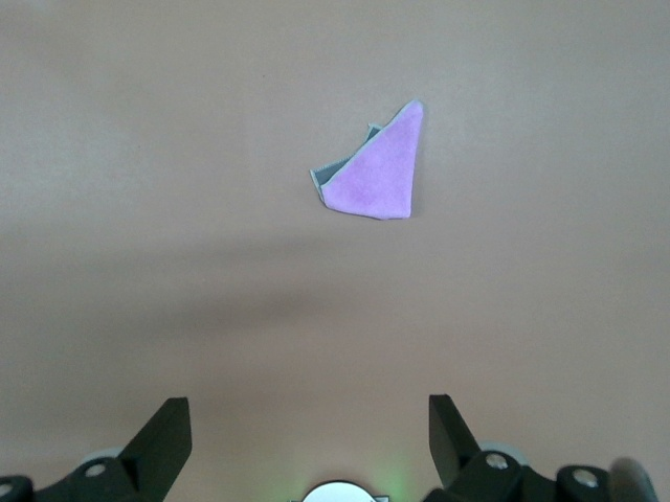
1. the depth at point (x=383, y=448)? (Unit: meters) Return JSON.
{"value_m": 0.711}
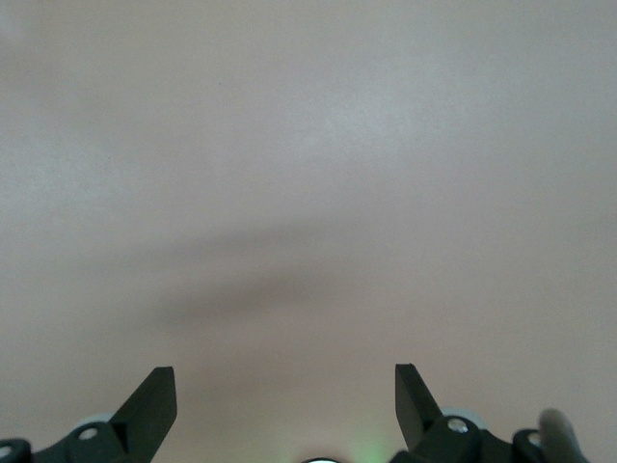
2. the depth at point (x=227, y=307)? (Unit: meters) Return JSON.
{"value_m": 0.656}
